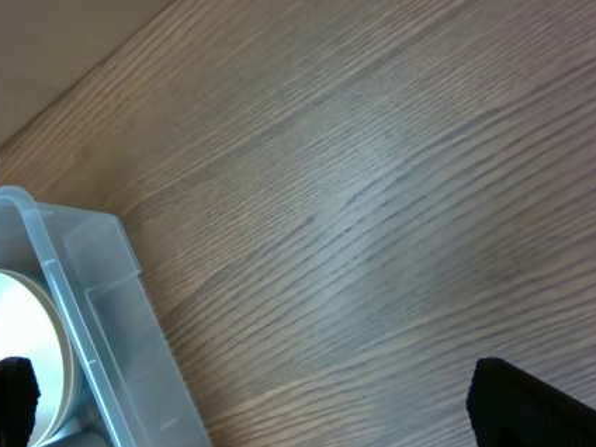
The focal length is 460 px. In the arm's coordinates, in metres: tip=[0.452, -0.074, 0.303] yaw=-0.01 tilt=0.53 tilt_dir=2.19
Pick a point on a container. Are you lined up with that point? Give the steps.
Container: pixel (104, 290)
Spot straight below the gripper: (366, 257)
Offset right in the picture ≈ -0.224 m
Offset up in the picture ≈ -0.033 m
Picture right, in the arm's axes = (cos(yaw), sin(yaw)) = (cos(-0.01), sin(-0.01)) = (1.000, -0.010)
Picture up, in the arm's axes = (-sin(yaw), cos(yaw)) = (0.010, 1.000)
Move = offset right · picture right + offset up · picture up = -0.224 · (1.000, -0.010) + (-0.033) · (0.010, 1.000) = (-0.224, -0.031) m
New position = tip + move = (0.452, -0.074) + (-0.224, -0.031) = (0.228, -0.105) m
Length of the move = √((-0.224)² + (-0.031)²) = 0.226 m
Lined up (within 0.02 m)? 0.226 ≥ 0.02, so no
